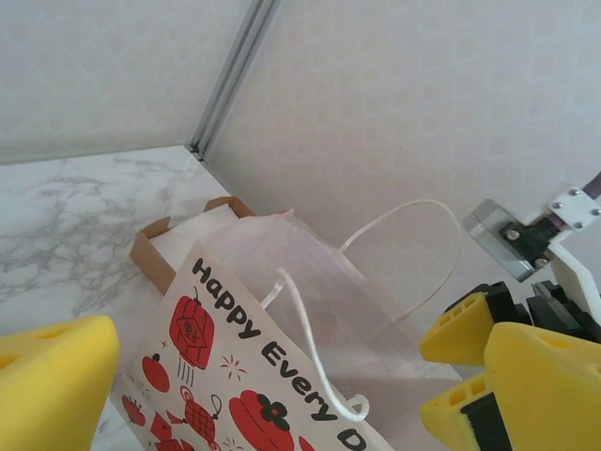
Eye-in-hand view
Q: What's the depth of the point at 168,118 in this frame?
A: Approximately 0.740 m.
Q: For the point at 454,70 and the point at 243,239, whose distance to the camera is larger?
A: The point at 454,70.
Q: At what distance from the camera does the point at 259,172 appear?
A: Approximately 0.803 m.
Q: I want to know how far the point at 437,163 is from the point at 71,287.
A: Approximately 0.559 m.
